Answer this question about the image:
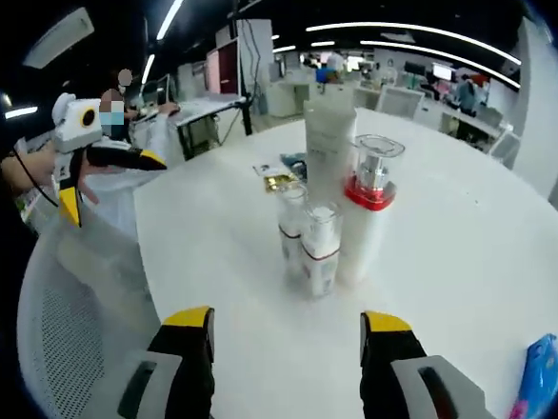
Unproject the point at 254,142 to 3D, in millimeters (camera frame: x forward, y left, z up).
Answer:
(627, 80, 218)

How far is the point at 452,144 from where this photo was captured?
1.919ft

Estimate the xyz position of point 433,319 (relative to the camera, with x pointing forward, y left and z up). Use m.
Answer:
(0.159, -0.182, -0.129)

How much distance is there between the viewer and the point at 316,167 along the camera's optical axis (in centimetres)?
18.4

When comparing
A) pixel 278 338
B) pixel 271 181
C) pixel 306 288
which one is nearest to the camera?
pixel 278 338

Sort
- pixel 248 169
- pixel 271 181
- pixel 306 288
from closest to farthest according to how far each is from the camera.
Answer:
1. pixel 306 288
2. pixel 271 181
3. pixel 248 169

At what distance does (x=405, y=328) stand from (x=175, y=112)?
99.5 cm

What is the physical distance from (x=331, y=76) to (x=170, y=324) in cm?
320.6

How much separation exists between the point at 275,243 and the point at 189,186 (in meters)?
0.293

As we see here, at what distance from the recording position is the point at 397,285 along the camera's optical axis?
0.207 metres

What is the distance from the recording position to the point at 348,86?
2.227 meters

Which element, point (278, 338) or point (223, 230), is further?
point (223, 230)

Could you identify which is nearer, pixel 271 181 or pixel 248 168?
pixel 271 181

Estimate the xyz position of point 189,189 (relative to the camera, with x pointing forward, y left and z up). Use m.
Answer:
(0.440, 0.212, 0.047)

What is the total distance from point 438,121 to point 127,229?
253.8cm

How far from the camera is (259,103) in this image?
152.27 inches

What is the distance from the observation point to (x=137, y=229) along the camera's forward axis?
0.351 metres

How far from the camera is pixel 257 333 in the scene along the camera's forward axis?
187 mm

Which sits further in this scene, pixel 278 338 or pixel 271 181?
pixel 271 181

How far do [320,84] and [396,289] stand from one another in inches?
120.02

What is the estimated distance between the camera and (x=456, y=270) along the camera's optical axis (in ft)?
0.649

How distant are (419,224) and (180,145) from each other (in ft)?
6.112

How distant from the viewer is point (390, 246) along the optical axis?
0.256 meters
